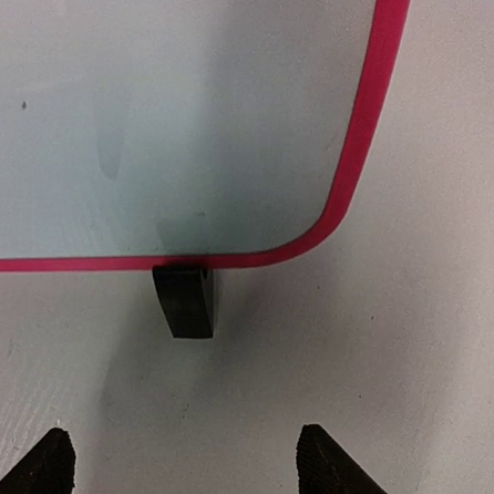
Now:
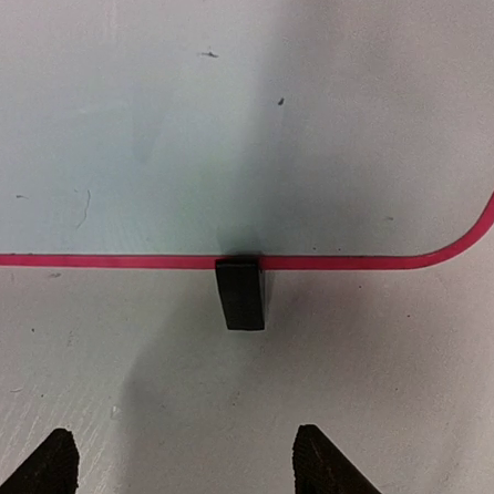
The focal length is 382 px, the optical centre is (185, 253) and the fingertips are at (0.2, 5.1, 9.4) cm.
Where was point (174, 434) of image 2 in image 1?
[122, 449]
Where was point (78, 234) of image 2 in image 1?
[18, 234]
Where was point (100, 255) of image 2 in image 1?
[39, 258]
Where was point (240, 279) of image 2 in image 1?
[179, 287]
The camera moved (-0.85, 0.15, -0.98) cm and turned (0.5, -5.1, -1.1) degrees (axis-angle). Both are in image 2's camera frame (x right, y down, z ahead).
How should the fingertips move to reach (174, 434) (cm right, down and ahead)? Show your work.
Match in image 1: (122, 449)
Lens distortion: too large to triangulate
Estimated depth ~ 12.6 cm
Right of the camera ~ -0.4 cm
Down from the camera ~ 6.5 cm
Offset = (right, down, depth) - fingertips = (-0.4, 6.5, 12.6) - (0.2, 5.1, 9.4) = (-0.6, 1.4, 3.2) cm
Is that point where the fingertips would close? no
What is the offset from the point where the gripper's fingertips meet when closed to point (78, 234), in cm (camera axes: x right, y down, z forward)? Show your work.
Match in image 1: (18, 234)
Lens distortion: too large to triangulate
Estimated depth ~ 12.2 cm
Right of the camera = (x - centre x) * depth / focal length = (78 - 185) * 12.2 / 382 = -3.4 cm
Down from the camera = (y - centre y) * depth / focal length = (234 - 253) * 12.2 / 382 = -0.6 cm
Offset = (right, down, depth) - fingertips = (-3.4, -0.6, 12.2) - (0.2, 5.1, 9.4) = (-3.6, -5.7, 2.8) cm
Is that point where the fingertips would close? no
